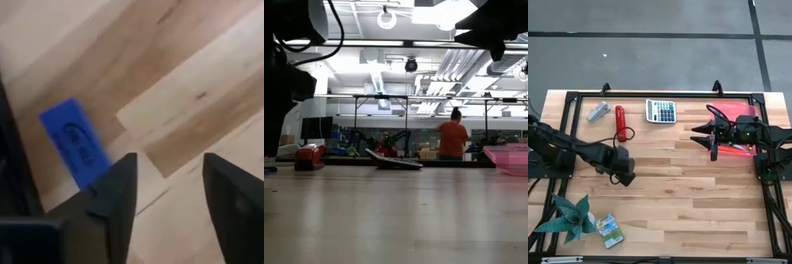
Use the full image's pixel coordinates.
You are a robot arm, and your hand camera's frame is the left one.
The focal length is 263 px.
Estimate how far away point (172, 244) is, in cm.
15.1
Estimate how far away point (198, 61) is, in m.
0.132
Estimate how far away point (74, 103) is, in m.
0.130
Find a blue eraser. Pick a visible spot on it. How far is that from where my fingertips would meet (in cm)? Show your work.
Where the fingertips would meet: pixel (175, 166), depth ≈ 11.0 cm
Blue eraser: pixel (75, 141), depth ≈ 13.4 cm
Forward = object depth - fingertip depth = 13.4 - 11.0 = 2.4 cm
Right of the fingertips ≈ -4.8 cm
Down from the fingertips ≈ -0.8 cm
Distance = sqrt(forward^2 + right^2 + down^2) = sqrt(2.4^2 + (-4.8)^2 + (-0.8)^2) = 5.4 cm
